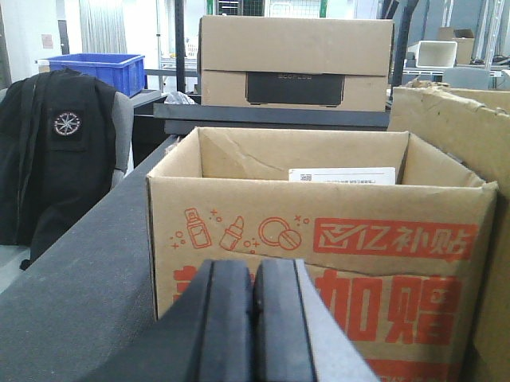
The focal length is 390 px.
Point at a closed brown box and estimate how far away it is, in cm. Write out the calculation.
Location: (296, 64)
Opposite edges: (198, 60), (390, 66)
Size in the image = sqrt((390 - 198)**2 + (66 - 60)**2) = 192 px
True size ~ 44.2 cm
Depth = focal length * true size / size in the image = 390 * 44.2 / 192 = 89.8 cm
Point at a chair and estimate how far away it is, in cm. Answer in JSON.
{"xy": [64, 151], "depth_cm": 119.4}
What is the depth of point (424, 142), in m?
0.34
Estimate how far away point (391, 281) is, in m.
0.23
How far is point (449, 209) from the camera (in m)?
0.22
